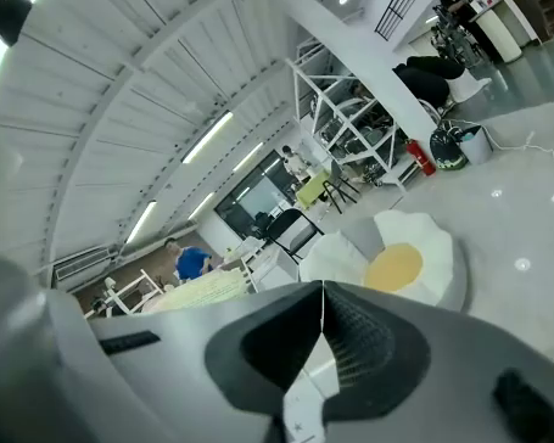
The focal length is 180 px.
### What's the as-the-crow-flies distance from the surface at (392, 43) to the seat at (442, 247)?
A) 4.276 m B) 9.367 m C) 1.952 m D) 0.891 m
B

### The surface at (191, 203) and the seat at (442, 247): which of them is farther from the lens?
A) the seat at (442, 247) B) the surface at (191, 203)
B

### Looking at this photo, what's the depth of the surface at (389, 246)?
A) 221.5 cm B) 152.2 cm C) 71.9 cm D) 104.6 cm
D

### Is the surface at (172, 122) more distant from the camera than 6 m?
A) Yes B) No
B

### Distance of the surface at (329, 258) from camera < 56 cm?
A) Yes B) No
B

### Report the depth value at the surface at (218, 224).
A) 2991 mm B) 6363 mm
B

